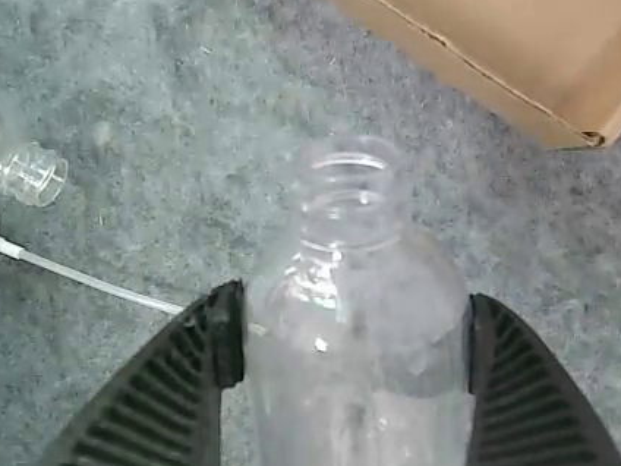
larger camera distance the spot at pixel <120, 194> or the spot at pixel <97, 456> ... The spot at pixel <120, 194>
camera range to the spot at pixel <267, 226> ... 23.9 cm
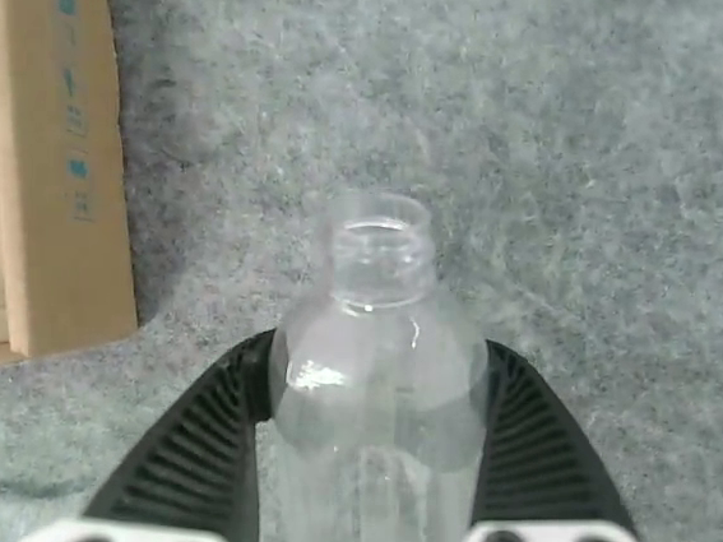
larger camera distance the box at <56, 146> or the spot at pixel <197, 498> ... The box at <56, 146>
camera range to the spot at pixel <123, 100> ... 19.6 cm
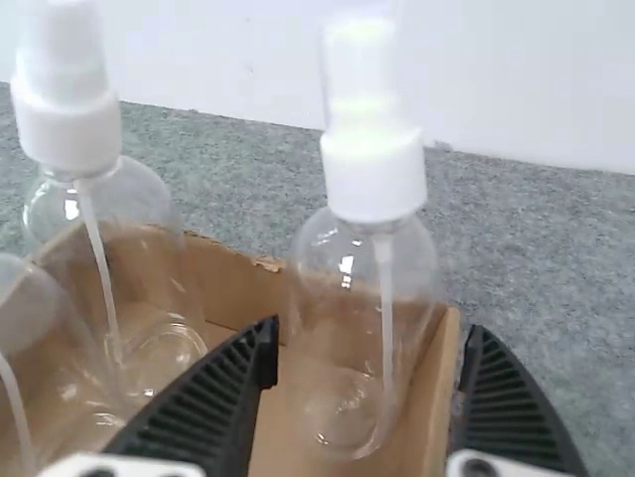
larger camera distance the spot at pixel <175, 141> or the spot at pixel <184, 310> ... The spot at pixel <175, 141>
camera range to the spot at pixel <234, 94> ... 34.4 cm
